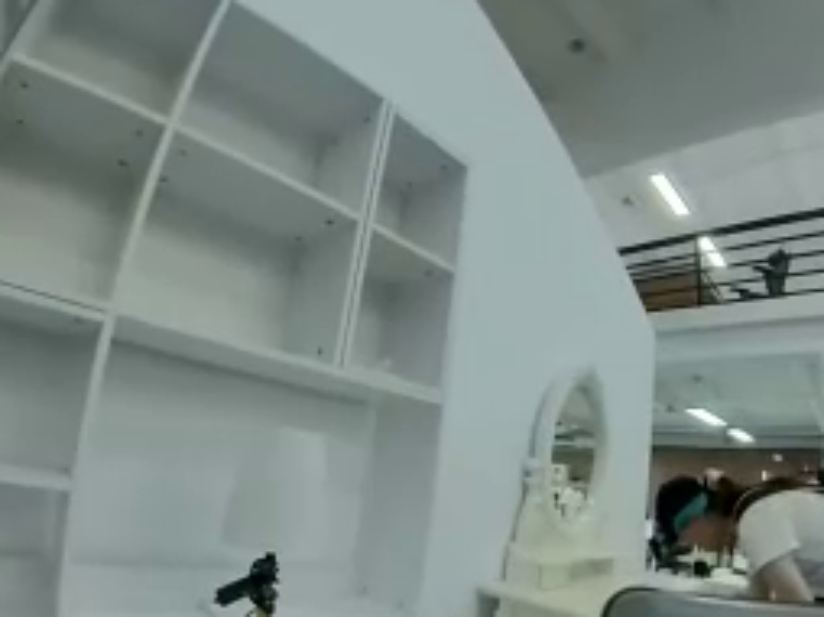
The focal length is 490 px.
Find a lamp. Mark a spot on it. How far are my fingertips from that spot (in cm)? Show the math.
Where the fingertips would meet: at (469, 604), depth ≈ 11.0 cm
Lamp: at (277, 501), depth ≈ 67.2 cm
Ahead = object depth - fingertip depth = 67.2 - 11.0 = 56.2 cm
Right of the fingertips ≈ -23.5 cm
Down from the fingertips ≈ 12.2 cm
Distance = √(ahead² + right² + down²) = √(56.2² + (-23.5)² + 12.2²) = 62.1 cm
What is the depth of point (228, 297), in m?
1.034
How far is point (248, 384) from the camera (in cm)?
107.1
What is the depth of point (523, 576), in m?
1.617
